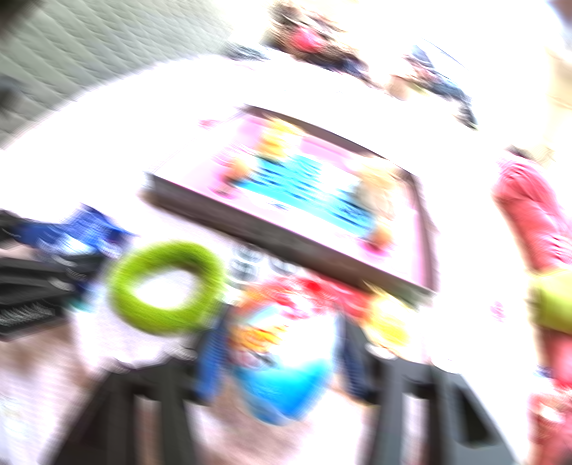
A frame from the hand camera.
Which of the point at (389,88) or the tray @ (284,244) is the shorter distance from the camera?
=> The tray @ (284,244).
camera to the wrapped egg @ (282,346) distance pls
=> 75 millimetres.
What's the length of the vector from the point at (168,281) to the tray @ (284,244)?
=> 96 millimetres.
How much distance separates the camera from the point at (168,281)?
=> 153 millimetres.
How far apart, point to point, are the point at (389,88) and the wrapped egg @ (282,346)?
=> 2669 millimetres.
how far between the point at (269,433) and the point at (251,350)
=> 77 millimetres.
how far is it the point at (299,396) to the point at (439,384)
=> 50 millimetres.
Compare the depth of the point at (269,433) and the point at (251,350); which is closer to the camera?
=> The point at (251,350).
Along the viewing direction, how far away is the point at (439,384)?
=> 50 millimetres.
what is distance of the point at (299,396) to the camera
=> 68 millimetres.
